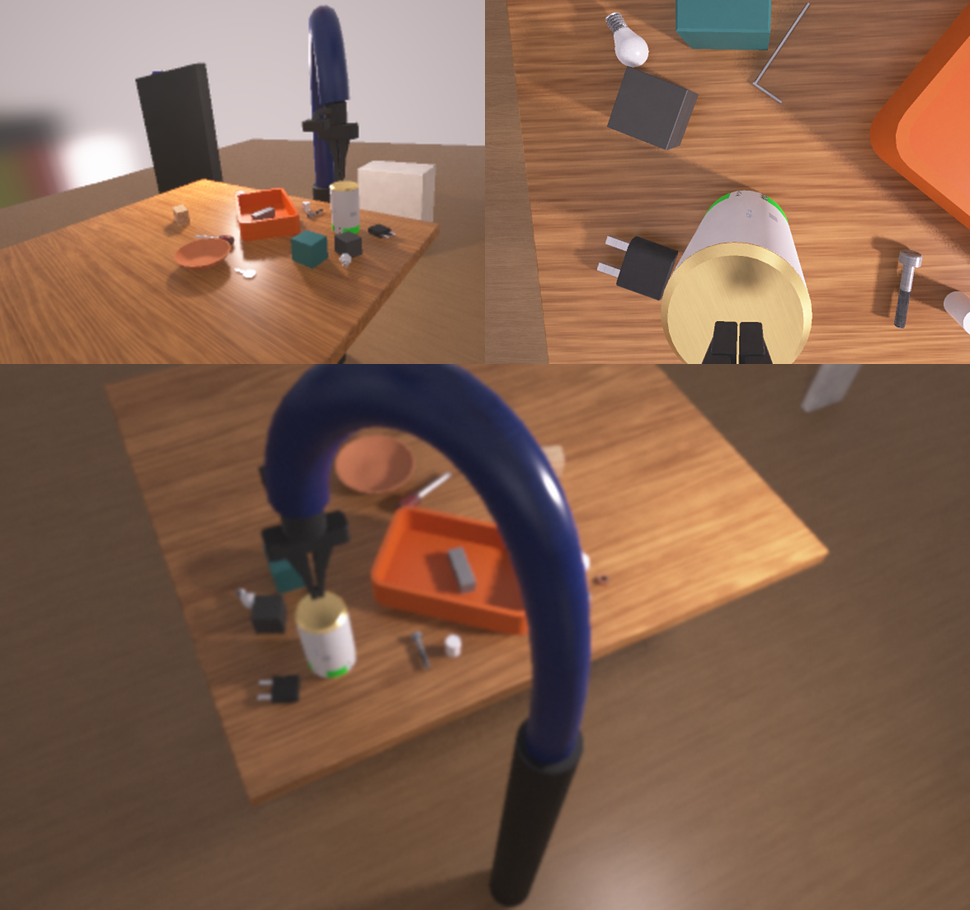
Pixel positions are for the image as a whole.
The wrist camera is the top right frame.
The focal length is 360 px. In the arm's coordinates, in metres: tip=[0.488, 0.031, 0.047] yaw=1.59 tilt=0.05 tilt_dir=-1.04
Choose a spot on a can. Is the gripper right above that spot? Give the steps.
Can: pixel (738, 280)
Where the gripper would land: (740, 304)
Error right in the image ≈ -0.001 m
Error up in the image ≈ 0.011 m
Image right, in the arm's axes = (cos(yaw), sin(yaw)) = (cos(1.59), sin(1.59)) = (-0.019, 1.000)
Image up, in the arm's axes = (-sin(yaw), cos(yaw)) = (-1.000, -0.019)
Move = error right * image right + error up * image up = -0.001 * (-0.019, 1.000) + 0.011 * (-1.000, -0.019) = (-0.011, -0.001) m
New position = tip + move = (0.488, 0.031) + (-0.011, -0.001) = (0.477, 0.030) m
Length of the move = sqrt((-0.011)^2 + (-0.001)^2) = 0.011 m
Lined up (within 0.02 m)? 0.011 < 0.02, so yes
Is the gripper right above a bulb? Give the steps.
Bulb: pixel (627, 42)
Where the gripper would land: (740, 304)
Error right in the image ≈ -0.084 m
Error up in the image ≈ 0.126 m
Image right, in the arm's axes = (cos(yaw), sin(yaw)) = (cos(1.59), sin(1.59)) = (-0.019, 1.000)
Image up, in the arm's axes = (-sin(yaw), cos(yaw)) = (-1.000, -0.019)
Move = error right * image right + error up * image up = -0.084 * (-0.019, 1.000) + 0.126 * (-1.000, -0.019) = (-0.124, -0.086) m
New position = tip + move = (0.488, 0.031) + (-0.124, -0.086) = (0.364, -0.055) m
Length of the move = sqrt((-0.124)^2 + (-0.086)^2) = 0.151 m
Lined up (within 0.02 m)? 0.151 >= 0.02, so no
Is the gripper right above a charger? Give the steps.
Charger: pixel (642, 265)
Where the gripper would land: (740, 304)
Error right in the image ≈ -0.076 m
Error up in the image ≈ -0.031 m, ignoring height (the point only appears above the landing spot because of the viewpoint)
Image right, in the arm's axes = (cos(yaw), sin(yaw)) = (cos(1.59), sin(1.59)) = (-0.019, 1.000)
Image up, in the arm's axes = (-sin(yaw), cos(yaw)) = (-1.000, -0.019)
Move = error right * image right + error up * image up = -0.076 * (-0.019, 1.000) + (-0.031) * (-1.000, -0.019) = (0.032, -0.075) m
New position = tip + move = (0.488, 0.031) + (0.032, -0.075) = (0.520, -0.044) m
Length of the move = sqrt(0.032^2 + (-0.075)^2) = 0.082 m
Lined up (within 0.02 m)? 0.082 >= 0.02, so no
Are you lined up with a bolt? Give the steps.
Bolt: pixel (905, 284)
Where the gripper would land: (740, 304)
Error right in the image ≈ 0.117 m
Error up in the image ≈ -0.038 m, ignoring height (the point only appears above the landing spot because of the viewpoint)
Image right, in the arm's axes = (cos(yaw), sin(yaw)) = (cos(1.59), sin(1.59)) = (-0.019, 1.000)
Image up, in the arm's axes = (-sin(yaw), cos(yaw)) = (-1.000, -0.019)
Move = error right * image right + error up * image up = 0.117 * (-0.019, 1.000) + (-0.038) * (-1.000, -0.019) = (0.036, 0.118) m
New position = tip + move = (0.488, 0.031) + (0.036, 0.118) = (0.524, 0.149) m
Length of the move = sqrt(0.036^2 + 0.118^2) = 0.123 m
Lined up (within 0.02 m)? 0.123 >= 0.02, so no
